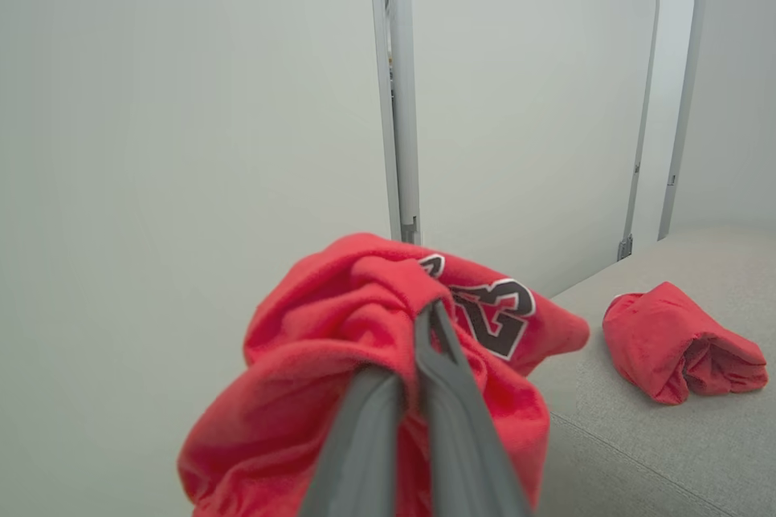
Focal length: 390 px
Operator: is the red garment near (676, 354) thinner than 20 cm across
Robot: Yep.
Operator: what depth is the red garment near (676, 354) at
Use cm.
Robot: About 43.3 cm.
